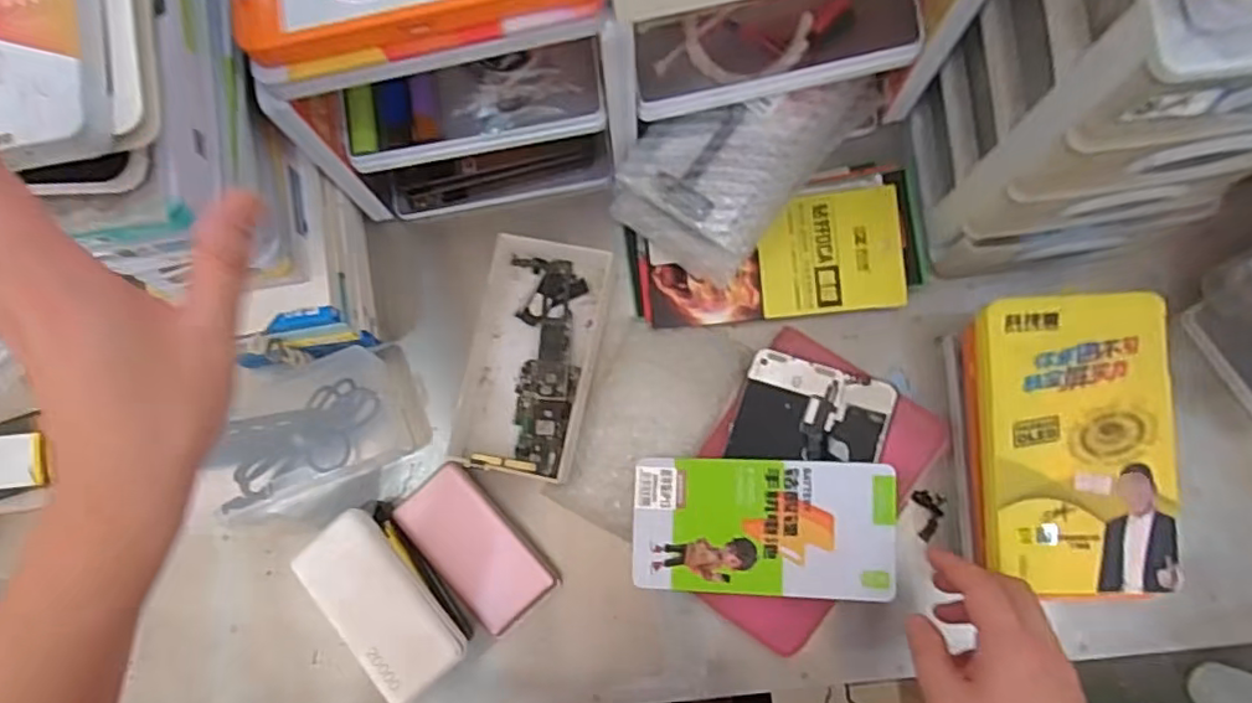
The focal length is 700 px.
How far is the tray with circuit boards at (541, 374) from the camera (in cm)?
54.7
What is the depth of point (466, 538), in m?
0.54
